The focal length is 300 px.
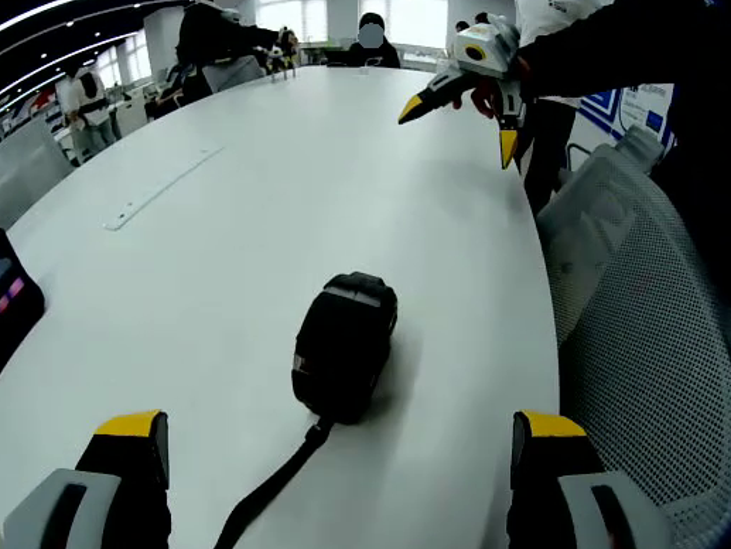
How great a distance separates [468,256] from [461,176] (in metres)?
0.205

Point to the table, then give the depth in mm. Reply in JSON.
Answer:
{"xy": [276, 111], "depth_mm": 723}

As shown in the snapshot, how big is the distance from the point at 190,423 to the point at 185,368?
4.9cm

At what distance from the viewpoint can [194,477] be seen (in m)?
0.145

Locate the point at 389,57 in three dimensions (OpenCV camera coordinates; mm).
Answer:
(176, -1417, 1580)

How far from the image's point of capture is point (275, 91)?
3.145 feet

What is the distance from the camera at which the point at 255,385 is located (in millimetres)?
203

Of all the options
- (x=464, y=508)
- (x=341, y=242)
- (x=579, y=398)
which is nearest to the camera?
(x=464, y=508)

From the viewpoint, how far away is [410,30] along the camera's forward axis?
397.8 centimetres

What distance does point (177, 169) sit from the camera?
1.526 ft

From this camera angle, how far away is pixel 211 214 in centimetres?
35.6

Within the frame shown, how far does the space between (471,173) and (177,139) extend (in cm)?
69.9

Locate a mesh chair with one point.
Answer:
(655,316)

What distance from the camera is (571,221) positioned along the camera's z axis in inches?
13.03

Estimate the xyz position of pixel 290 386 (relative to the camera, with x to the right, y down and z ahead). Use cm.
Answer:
(-5.5, 8.3, 20.5)

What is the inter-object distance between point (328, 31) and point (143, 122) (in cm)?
390.4

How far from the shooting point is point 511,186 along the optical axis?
449mm

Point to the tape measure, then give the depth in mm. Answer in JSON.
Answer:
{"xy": [345, 345], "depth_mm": 142}

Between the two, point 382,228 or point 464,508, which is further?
point 382,228

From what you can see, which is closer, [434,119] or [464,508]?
[464,508]
